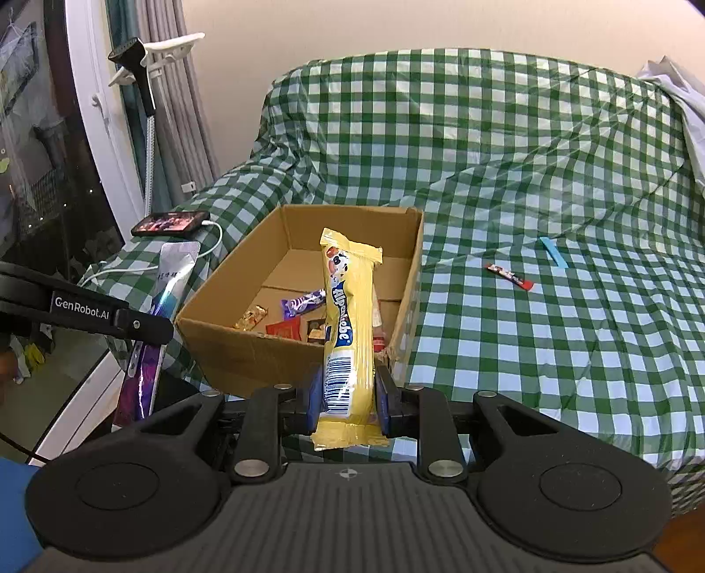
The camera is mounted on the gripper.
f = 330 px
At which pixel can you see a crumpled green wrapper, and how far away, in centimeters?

Not in the image.

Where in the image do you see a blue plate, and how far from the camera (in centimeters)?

Not in the image.

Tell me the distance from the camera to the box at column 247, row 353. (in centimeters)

Roughly 36 centimeters.

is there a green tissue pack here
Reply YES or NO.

NO.

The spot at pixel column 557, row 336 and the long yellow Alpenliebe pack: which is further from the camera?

The spot at pixel column 557, row 336.

